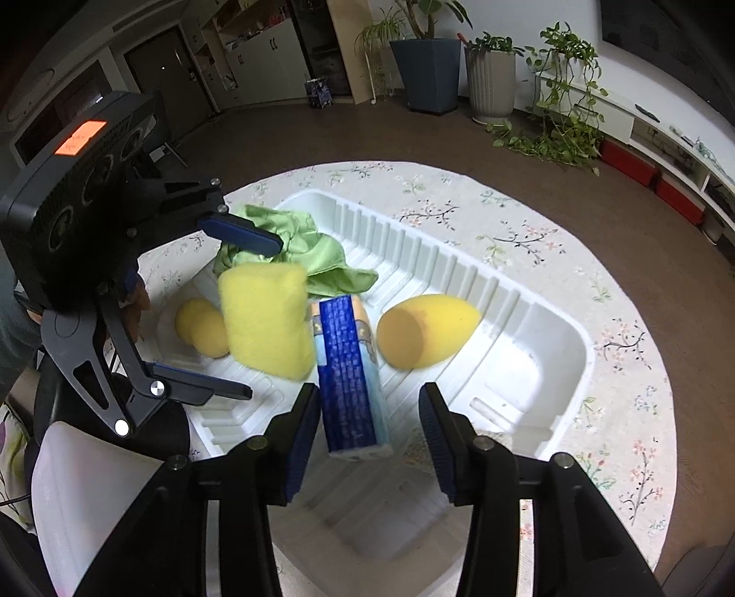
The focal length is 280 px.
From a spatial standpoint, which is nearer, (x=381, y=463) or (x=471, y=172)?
(x=381, y=463)

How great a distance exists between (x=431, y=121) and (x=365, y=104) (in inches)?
28.84

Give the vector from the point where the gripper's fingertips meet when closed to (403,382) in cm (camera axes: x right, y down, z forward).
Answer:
(2.0, 0.1, 3.6)

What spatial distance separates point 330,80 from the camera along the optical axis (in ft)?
5.581

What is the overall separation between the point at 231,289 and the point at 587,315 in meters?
0.239

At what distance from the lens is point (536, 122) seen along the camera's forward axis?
112.1 centimetres

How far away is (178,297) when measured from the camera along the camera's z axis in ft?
0.665

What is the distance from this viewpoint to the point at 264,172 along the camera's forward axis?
54.66 inches

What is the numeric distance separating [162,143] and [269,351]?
9.536 ft

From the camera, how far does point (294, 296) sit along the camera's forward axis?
15.0cm

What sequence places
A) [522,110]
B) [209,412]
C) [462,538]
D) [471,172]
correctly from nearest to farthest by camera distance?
1. [462,538]
2. [209,412]
3. [471,172]
4. [522,110]

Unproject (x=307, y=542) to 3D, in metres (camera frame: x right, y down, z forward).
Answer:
(-0.035, 0.128, 0.122)

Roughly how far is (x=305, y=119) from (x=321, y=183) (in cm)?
212.2

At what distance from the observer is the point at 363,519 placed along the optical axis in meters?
0.127

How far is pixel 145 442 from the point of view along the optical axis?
0.135 m

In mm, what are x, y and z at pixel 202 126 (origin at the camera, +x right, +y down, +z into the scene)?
(-2559, -2983, 3030)

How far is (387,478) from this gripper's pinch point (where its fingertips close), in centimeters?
5.2

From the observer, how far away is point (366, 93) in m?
1.727

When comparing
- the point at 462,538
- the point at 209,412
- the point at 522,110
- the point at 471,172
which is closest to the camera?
the point at 462,538

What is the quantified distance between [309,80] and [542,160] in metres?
1.975

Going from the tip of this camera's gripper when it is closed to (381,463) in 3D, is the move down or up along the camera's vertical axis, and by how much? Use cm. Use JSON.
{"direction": "down", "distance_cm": 4.3}

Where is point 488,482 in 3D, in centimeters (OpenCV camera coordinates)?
(3.1, 4.2, 5.9)

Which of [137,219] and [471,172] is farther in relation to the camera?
[471,172]

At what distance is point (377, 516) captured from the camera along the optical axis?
0.414 feet

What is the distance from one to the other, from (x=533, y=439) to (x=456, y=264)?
0.374ft

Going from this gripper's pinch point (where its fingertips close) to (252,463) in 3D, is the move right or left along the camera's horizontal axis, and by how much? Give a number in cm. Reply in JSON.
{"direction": "left", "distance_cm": 3.3}

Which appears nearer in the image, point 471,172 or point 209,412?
point 209,412
